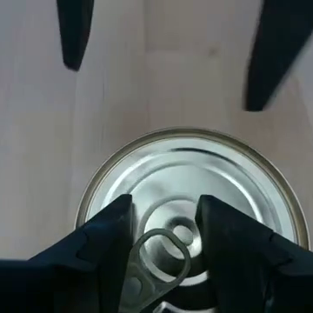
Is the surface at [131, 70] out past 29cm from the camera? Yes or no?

no

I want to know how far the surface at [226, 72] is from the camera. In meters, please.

0.164

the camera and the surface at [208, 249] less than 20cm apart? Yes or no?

yes

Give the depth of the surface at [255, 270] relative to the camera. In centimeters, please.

6.7

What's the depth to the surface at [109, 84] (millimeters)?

161

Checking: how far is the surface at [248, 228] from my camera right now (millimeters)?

76

